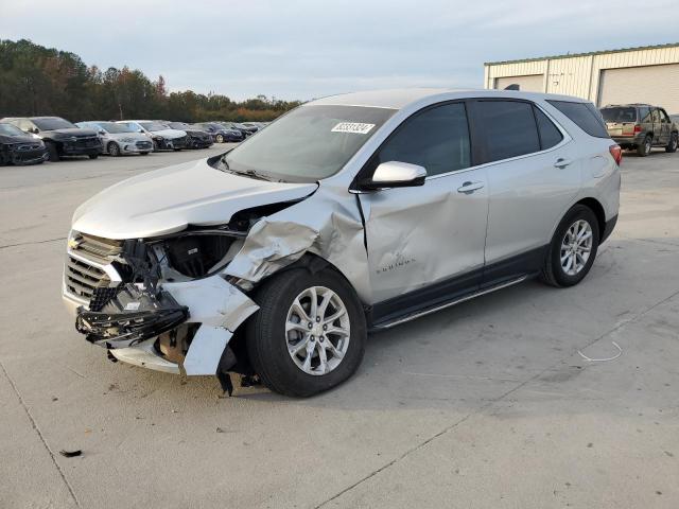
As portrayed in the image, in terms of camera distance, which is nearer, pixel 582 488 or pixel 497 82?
pixel 582 488

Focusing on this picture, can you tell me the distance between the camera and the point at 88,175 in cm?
1562

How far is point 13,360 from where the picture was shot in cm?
397

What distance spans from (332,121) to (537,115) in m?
1.91

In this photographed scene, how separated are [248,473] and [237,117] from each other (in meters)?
72.6

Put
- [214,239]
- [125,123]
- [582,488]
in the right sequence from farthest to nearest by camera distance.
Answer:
[125,123] > [214,239] > [582,488]

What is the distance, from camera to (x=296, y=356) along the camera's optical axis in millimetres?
3396

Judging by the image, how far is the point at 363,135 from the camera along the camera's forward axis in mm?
3848

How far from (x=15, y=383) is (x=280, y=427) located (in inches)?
71.6

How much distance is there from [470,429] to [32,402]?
2.55m

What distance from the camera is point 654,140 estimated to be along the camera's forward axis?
2025 cm

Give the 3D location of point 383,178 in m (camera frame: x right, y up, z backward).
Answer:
(0.27, 0.47, -3.51)

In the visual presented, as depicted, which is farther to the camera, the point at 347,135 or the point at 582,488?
the point at 347,135

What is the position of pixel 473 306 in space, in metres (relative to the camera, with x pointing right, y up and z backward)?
(1.14, -0.45, -4.88)

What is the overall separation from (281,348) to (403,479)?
3.17 feet

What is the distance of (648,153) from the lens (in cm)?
2072

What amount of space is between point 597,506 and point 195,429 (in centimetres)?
201

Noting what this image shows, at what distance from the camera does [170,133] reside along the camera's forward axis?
89.0ft

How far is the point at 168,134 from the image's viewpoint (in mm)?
26984

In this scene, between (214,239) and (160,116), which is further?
(160,116)

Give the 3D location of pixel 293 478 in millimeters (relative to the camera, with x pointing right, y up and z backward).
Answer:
(-218, -1059, -2703)

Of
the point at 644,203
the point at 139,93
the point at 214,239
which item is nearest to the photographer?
the point at 214,239

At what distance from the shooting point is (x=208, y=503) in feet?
8.37
